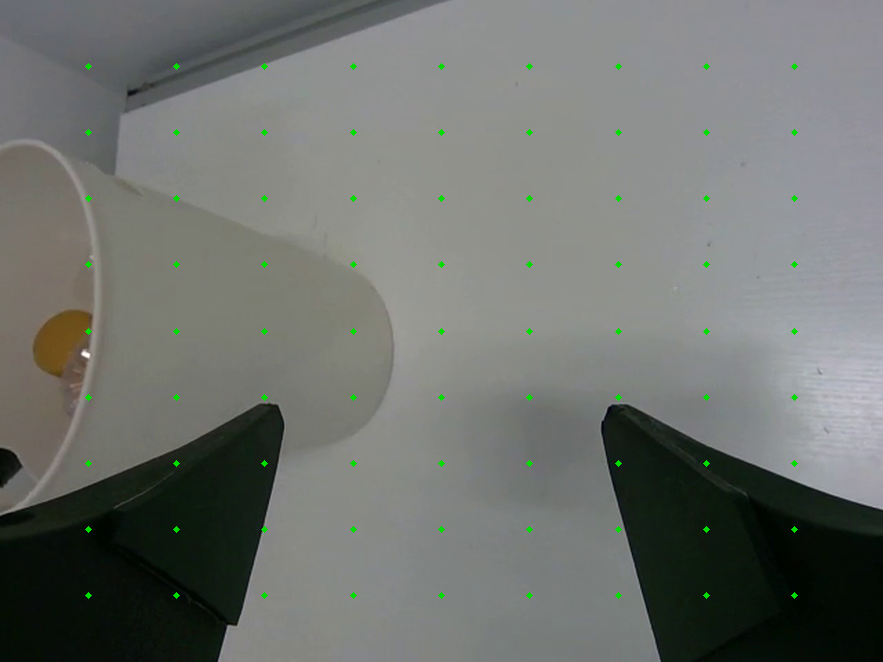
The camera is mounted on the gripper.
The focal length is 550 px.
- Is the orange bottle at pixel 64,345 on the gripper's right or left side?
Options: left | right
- left
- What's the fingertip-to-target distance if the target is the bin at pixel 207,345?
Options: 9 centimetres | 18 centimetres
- 18 centimetres
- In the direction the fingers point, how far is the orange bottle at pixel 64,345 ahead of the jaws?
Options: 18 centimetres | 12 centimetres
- 12 centimetres
